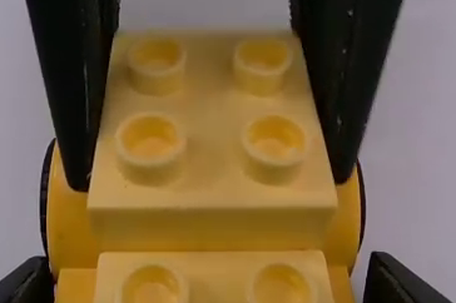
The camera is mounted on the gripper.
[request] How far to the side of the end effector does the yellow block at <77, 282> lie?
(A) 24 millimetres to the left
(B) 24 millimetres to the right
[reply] (A)
